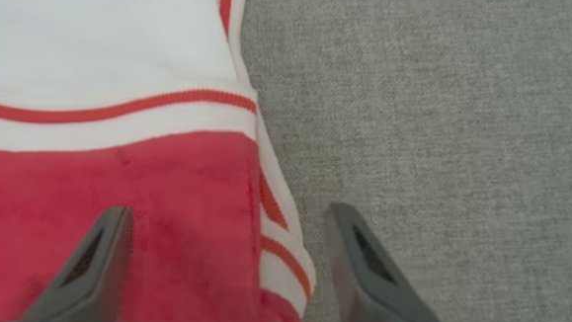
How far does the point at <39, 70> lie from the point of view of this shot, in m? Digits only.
0.13
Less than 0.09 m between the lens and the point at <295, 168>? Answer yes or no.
no
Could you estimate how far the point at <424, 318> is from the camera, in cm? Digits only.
8
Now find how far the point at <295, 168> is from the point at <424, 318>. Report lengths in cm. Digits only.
6
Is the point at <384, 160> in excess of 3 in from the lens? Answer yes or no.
yes
